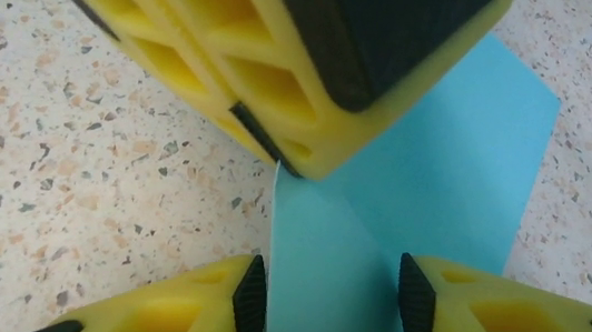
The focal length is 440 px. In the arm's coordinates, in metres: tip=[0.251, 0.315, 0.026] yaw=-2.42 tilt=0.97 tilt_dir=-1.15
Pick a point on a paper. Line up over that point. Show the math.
Paper: at (440, 188)
Spot straight below the gripper: (322, 279)
Error right in the picture ≈ 0.039 m
Error up in the picture ≈ 0.027 m
Picture right, in the arm's axes = (cos(yaw), sin(yaw)) = (cos(-2.42), sin(-2.42)) = (-0.751, -0.661)
Picture up, in the arm's axes = (-sin(yaw), cos(yaw)) = (0.661, -0.751)
Move = error right × picture right + error up × picture up = 0.039 × (-0.751, -0.661) + 0.027 × (0.661, -0.751) = (-0.011, -0.046) m
New position = tip + move = (0.251, 0.315) + (-0.011, -0.046) = (0.240, 0.269) m
Length of the move = √((-0.011)² + (-0.046)²) = 0.047 m
Lined up before moving (within 0.02 m)? 0.047 ≥ 0.02, so no
